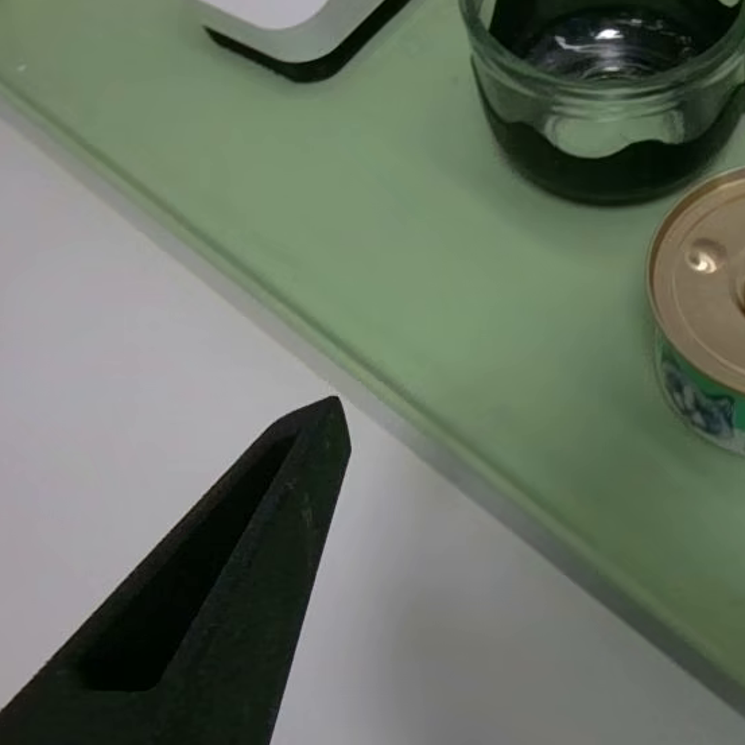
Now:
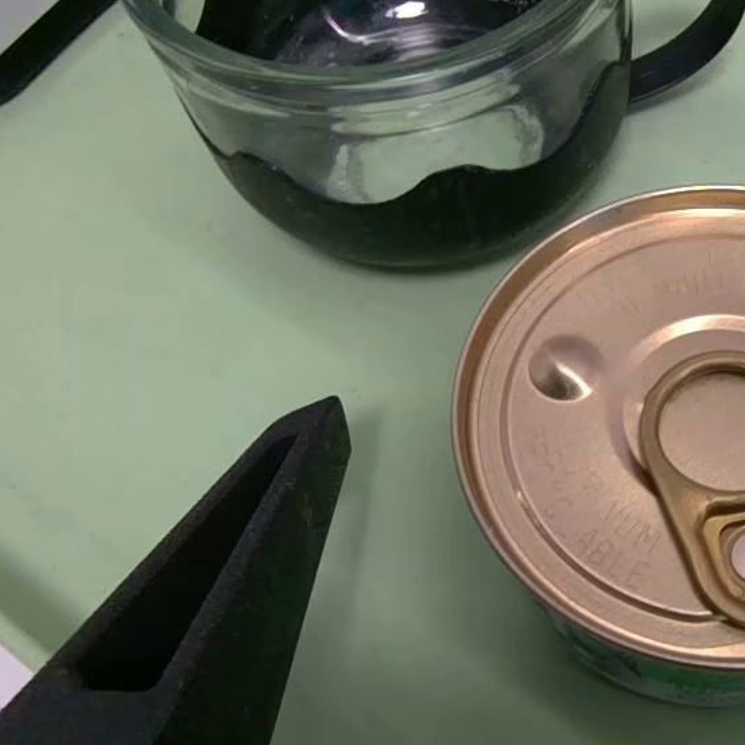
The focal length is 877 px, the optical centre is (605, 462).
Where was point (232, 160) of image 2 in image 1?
[509, 126]
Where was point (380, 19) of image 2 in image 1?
[588, 38]
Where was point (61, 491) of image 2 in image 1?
[385, 318]
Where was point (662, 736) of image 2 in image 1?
[738, 476]
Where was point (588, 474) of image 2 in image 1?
[716, 309]
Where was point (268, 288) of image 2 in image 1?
[507, 208]
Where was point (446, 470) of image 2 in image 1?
[617, 324]
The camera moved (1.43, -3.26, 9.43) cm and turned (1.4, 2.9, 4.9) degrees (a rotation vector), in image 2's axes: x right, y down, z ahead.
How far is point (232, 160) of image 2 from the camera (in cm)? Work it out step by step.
Same point in image 1: (509, 126)
Lens distortion: small
Corrected for the turn = (509, 126) rotated by (-1.4, -2.9, -4.9) degrees = (437, 159)
Parallax in x = 437 - 232 = 205 px
Pixels from centre = 437 - 605 = -168 px
Depth = (focal length * move right - pixels from centre * move ahead) / parallax = (877 * 1.43 - (-168) * 9.43) / 205 = (1254.11 - (-1584.24)) / 205 = 2838.35 / 205 = 13.8 cm
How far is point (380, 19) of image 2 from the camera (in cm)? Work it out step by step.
Same point in image 1: (588, 38)
Lens distortion: small
Corrected for the turn = (588, 38) rotated by (-1.4, -2.9, -4.9) degrees = (509, 68)
Parallax in x = 509 - 380 = 129 px
Pixels from centre = 509 - 605 = -96 px
Depth = (focal length * move right - pixels from centre * move ahead) / parallax = (877 * 1.43 - (-96) * 9.43) / 129 = (1254.11 - (-905.28)) / 129 = 2159.39 / 129 = 16.7 cm
